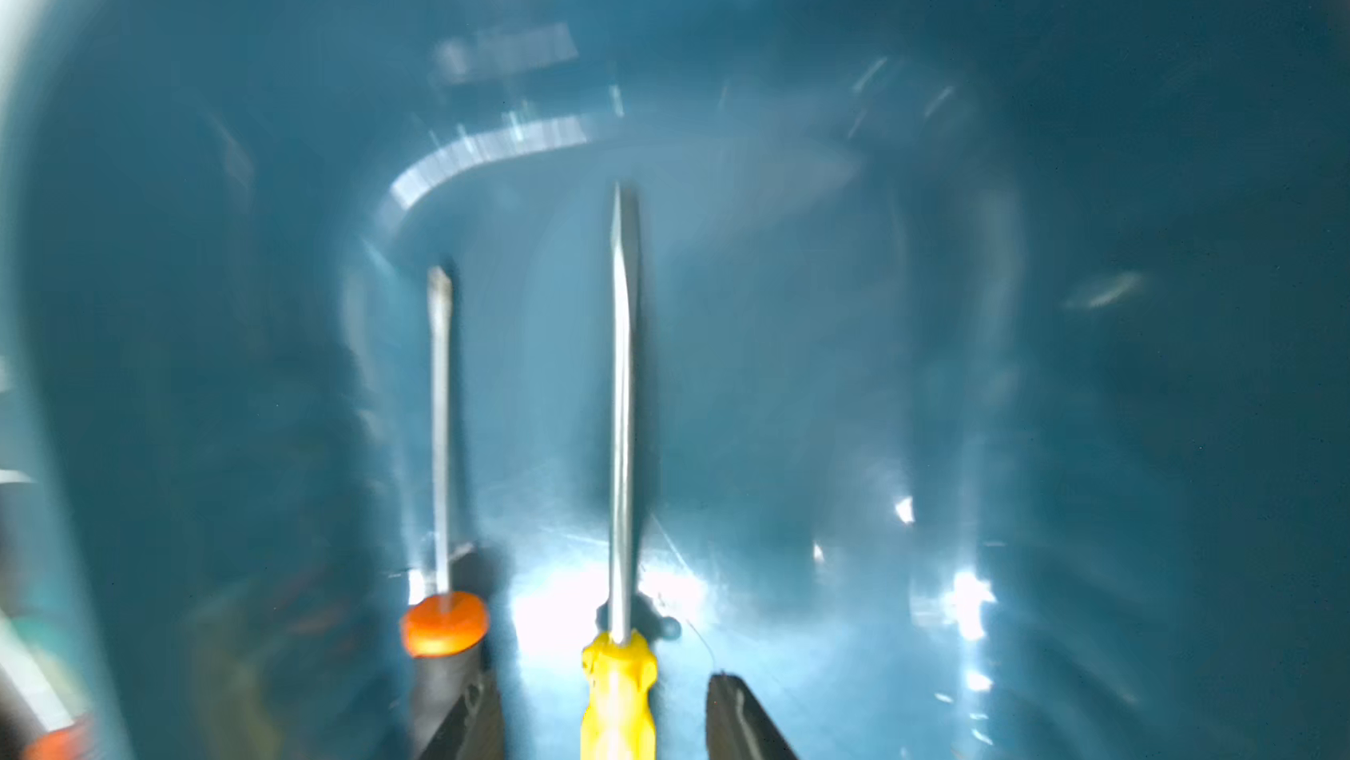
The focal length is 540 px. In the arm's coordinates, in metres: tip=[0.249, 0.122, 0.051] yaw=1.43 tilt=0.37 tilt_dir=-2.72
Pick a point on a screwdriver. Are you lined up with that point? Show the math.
Screwdriver: at (618, 740)
Where the gripper would land: (630, 612)
Gap right in the image ~ -0.001 m
Gap up in the image ~ -0.025 m
Image right, in the arm's axes = (cos(yaw), sin(yaw)) = (cos(1.43), sin(1.43)) = (0.140, 0.990)
Image up, in the arm's axes = (-sin(yaw), cos(yaw)) = (-0.990, 0.140)
Move = gap right * image right + gap up * image up = -0.001 * (0.140, 0.990) + (-0.025) * (-0.990, 0.140) = (0.025, -0.004) m
New position = tip + move = (0.249, 0.122) + (0.025, -0.004) = (0.274, 0.118) m
Distance to move = sqrt(0.025**2 + (-0.004)**2) = 0.025 m
Lined up (within 0.02 m)? 0.025 >= 0.02, so no
